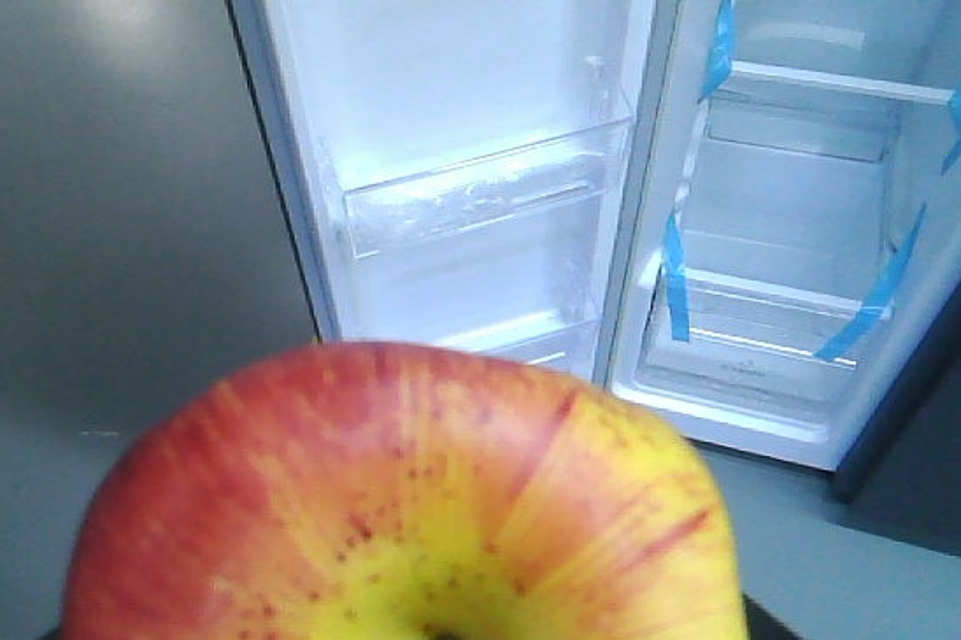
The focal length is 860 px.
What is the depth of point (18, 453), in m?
1.496
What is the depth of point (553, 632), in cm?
8.2
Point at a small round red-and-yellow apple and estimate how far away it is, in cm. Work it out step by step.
Pixel: (404, 591)
Edge pixels: (67, 592), (739, 592)
Span in the image = 739 − 67 = 672 px
Actual span ≈ 6.5 cm
Depth = focal length × actual span / span in the image = 860 × 6.5 / 672 = 8.3 cm
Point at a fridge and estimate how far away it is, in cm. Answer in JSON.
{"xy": [711, 209], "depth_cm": 145.4}
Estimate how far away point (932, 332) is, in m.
1.023
